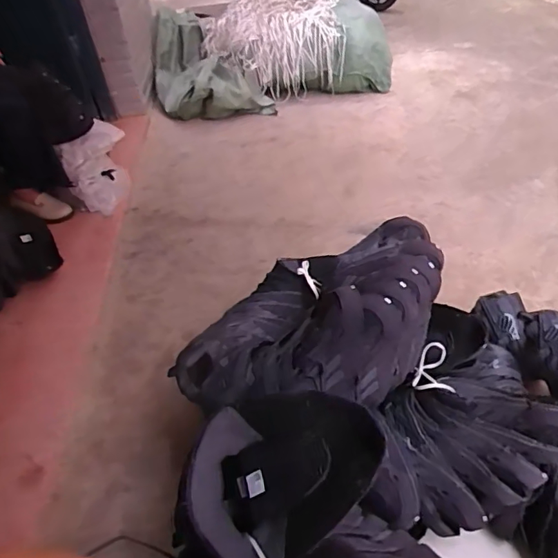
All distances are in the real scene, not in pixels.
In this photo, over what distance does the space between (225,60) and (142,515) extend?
7.053ft

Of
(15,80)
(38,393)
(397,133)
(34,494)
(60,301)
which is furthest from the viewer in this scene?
(397,133)

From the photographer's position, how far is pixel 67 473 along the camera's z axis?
3.173 feet

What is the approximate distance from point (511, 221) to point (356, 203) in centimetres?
51.7

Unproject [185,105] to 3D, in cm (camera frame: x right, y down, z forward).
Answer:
(-45.9, -85.5, 234.5)

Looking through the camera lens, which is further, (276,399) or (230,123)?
(230,123)

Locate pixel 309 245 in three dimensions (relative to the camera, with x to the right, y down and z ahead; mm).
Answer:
(103, -113, 1595)

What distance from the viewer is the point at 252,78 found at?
8.070 feet

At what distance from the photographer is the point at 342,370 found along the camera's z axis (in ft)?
2.544

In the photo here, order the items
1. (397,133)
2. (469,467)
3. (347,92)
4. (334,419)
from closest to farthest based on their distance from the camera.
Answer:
(334,419) < (469,467) < (397,133) < (347,92)

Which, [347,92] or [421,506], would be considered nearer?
[421,506]

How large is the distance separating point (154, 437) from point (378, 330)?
564mm

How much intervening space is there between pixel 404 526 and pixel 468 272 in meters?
0.821

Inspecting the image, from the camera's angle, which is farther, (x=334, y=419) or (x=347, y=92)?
(x=347, y=92)

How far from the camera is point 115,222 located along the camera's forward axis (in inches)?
65.47

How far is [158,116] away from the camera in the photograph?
244.2cm

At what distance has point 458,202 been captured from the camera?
1.687 m

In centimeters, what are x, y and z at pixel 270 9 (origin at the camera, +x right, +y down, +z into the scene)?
(-4.4, -136.0, 240.1)

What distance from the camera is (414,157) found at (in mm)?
2074

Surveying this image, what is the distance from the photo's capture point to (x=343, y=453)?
20.52 inches

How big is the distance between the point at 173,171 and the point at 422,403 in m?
1.443

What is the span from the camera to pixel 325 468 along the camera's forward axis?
531 mm

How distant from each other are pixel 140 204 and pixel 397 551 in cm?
143.4
